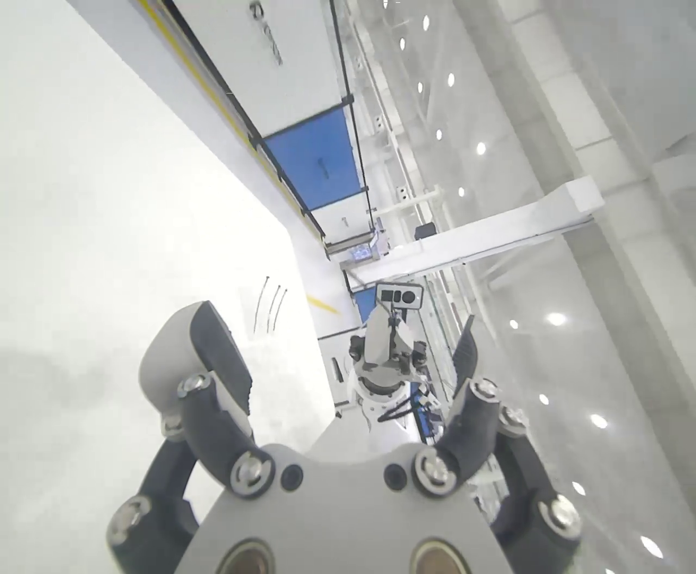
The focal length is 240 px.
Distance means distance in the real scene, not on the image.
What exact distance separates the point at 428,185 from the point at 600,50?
2.304 meters

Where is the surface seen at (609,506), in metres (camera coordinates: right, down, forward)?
(3.339, 2.689, 2.958)

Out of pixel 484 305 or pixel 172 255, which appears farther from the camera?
pixel 484 305

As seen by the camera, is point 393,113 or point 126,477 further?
point 393,113

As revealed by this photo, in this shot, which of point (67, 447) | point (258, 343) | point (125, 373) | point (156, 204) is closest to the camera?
point (67, 447)

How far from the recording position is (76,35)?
23.6cm

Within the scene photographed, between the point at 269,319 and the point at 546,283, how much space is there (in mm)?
3936

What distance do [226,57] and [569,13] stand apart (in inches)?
147.38

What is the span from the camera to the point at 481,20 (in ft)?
10.089

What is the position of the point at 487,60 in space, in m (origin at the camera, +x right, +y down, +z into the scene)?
(1.932, -2.929, 3.123)

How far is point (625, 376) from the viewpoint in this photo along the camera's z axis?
2546 millimetres

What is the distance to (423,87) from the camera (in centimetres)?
419.0

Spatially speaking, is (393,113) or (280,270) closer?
(280,270)

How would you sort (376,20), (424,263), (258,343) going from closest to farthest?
(258,343) → (424,263) → (376,20)

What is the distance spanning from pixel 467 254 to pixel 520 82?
210.0cm

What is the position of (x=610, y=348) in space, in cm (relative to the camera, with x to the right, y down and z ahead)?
(295.7, 65.4, 261.7)

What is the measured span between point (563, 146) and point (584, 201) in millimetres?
737

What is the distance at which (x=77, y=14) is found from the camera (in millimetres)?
241

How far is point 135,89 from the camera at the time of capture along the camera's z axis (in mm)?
296

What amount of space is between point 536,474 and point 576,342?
4.101 m

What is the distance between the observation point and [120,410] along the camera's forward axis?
0.643ft

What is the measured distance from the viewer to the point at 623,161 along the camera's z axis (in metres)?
2.430

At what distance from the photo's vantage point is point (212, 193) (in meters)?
0.408
